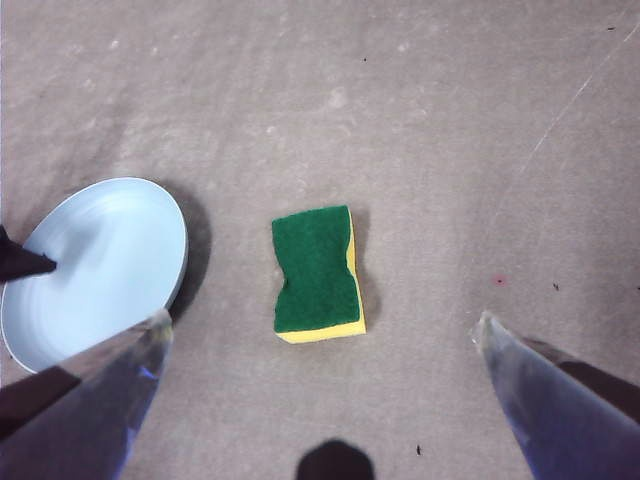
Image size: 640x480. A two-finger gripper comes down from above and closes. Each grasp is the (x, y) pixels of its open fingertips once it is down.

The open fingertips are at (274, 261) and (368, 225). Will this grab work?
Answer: Yes

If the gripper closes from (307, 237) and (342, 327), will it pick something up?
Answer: No

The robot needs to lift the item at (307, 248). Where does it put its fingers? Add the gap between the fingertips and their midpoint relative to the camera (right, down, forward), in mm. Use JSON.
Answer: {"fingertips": [[277, 284], [372, 268]], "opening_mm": 81, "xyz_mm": [-3, 31, 367]}

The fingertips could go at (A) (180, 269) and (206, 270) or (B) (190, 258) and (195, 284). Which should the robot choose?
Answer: A

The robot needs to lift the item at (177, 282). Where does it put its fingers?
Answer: [[175, 267], [213, 266]]

